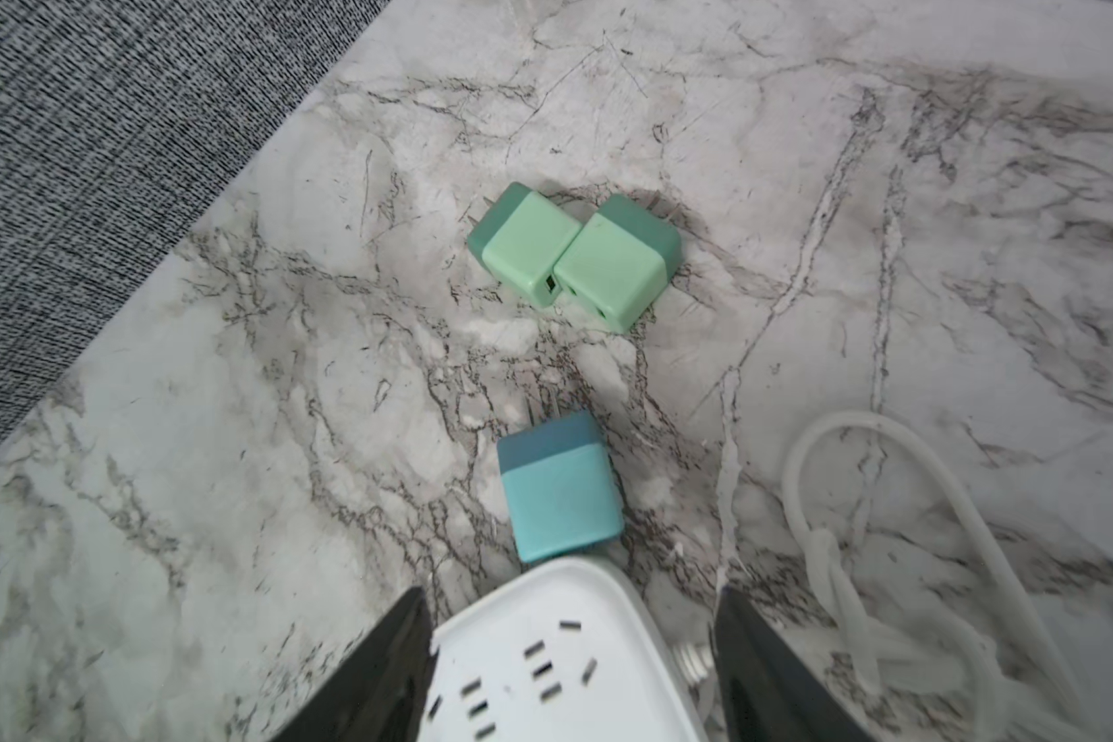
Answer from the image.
(1) Let me know whether the single teal plug located at (x=558, y=489) exceeds 1 inch in width. Write 1 for yes and 0 for no.
Solution: 1
(2) What's the length of the vector from the white square power strip located at (x=544, y=669) to the single teal plug located at (x=558, y=489)? Roughly is fine. Tell me briefly.
Solution: My estimate is 2 inches.
(3) Who is nearer to the camera, the white square power strip located at (x=544, y=669) or the single teal plug located at (x=558, y=489)? Tell me briefly.
Solution: The white square power strip is nearer.
